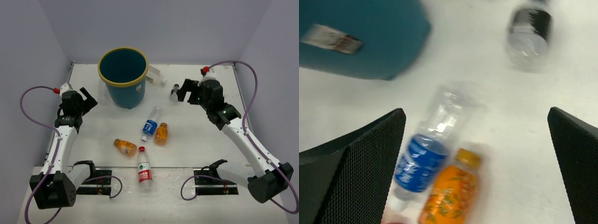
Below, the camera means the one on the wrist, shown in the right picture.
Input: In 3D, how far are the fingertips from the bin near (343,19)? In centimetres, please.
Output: 22.9 centimetres
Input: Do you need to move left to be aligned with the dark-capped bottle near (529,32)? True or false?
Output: false
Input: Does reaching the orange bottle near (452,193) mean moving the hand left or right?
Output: left
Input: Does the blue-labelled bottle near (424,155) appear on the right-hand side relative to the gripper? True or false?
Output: false
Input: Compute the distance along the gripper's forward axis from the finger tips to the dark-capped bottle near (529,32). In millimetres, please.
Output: 187 millimetres
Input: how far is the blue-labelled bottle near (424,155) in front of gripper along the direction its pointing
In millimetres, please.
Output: 60 millimetres
